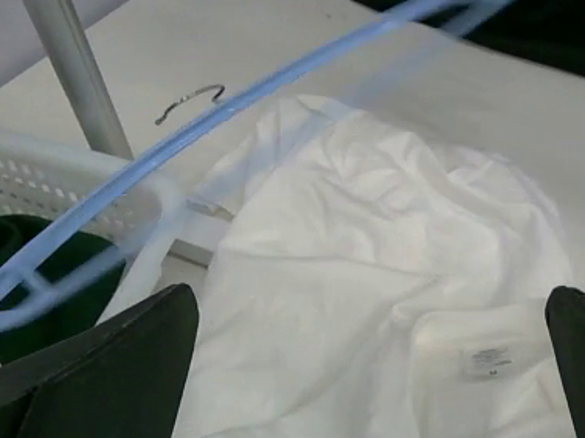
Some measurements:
[INFO] the basket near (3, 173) distance from fingertips: 0.349 m.
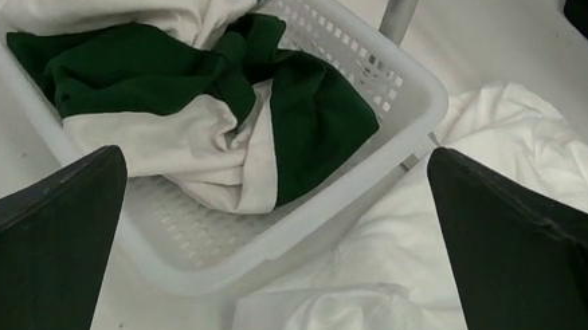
[INFO] the basket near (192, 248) distance from fingertips: 0.285 m.
